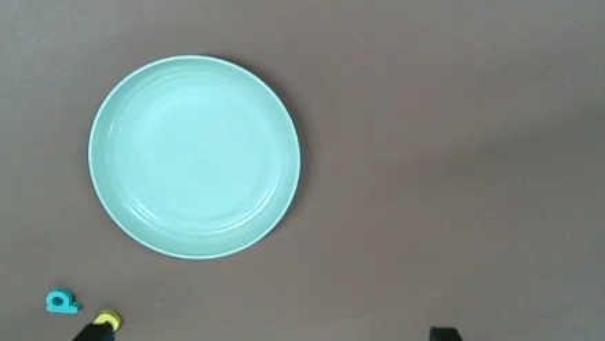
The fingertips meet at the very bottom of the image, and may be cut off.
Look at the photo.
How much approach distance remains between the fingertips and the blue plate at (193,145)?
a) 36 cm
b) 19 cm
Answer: a
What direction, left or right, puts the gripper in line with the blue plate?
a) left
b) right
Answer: a
